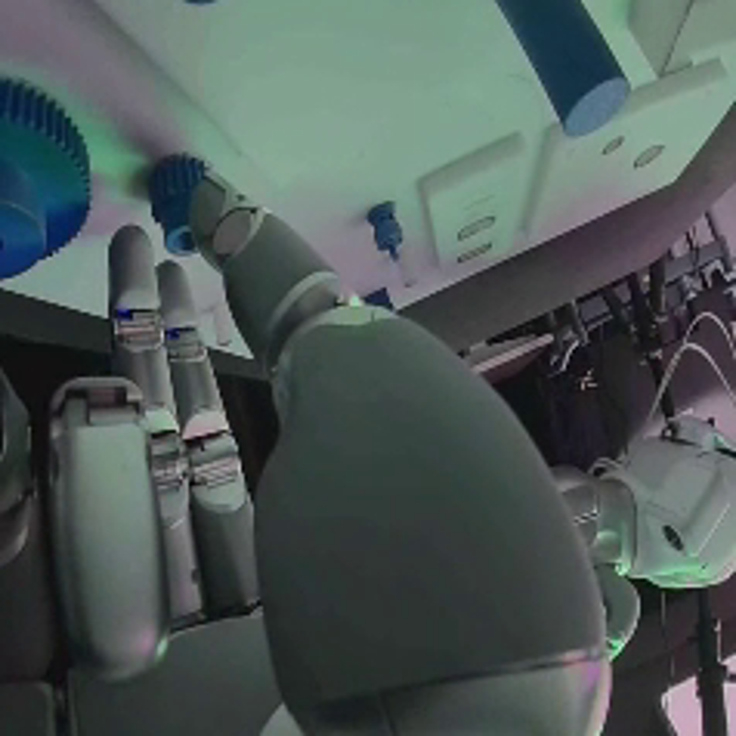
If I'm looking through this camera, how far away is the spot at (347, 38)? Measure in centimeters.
10.0
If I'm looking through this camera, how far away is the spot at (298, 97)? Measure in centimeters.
11.3
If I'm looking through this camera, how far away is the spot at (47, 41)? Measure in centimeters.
6.5
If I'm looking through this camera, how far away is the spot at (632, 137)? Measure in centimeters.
20.3
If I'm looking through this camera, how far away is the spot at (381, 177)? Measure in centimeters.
17.5
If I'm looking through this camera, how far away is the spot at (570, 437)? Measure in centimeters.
222.6
